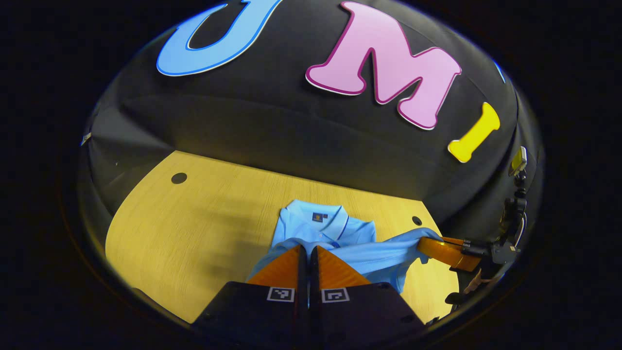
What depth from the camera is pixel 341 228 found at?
377 millimetres

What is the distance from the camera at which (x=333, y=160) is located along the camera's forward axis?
1.354 ft

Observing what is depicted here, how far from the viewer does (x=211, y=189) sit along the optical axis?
360 mm

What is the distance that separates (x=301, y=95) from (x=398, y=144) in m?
0.27

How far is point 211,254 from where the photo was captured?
0.22 metres

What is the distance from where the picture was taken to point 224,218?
0.30 m

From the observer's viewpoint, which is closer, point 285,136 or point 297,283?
point 297,283

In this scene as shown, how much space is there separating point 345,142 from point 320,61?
21.9cm

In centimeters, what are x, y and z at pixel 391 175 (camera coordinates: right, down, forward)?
(24.2, -0.9, 45.3)

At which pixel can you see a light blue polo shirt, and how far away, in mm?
[340,228], 375 mm

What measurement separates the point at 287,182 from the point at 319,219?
16.6 cm

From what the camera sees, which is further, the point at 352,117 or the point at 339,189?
the point at 339,189

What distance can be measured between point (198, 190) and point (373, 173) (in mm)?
505

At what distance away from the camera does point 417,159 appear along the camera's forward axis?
388mm

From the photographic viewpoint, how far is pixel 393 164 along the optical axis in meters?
0.41

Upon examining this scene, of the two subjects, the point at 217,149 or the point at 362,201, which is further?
the point at 362,201

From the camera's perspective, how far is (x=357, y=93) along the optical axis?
0.26 m

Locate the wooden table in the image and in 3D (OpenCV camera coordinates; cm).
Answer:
[194, 228], at (-25.9, 12.4, 25.0)

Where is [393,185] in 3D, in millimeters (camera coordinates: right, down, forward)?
(273, 28, 496)
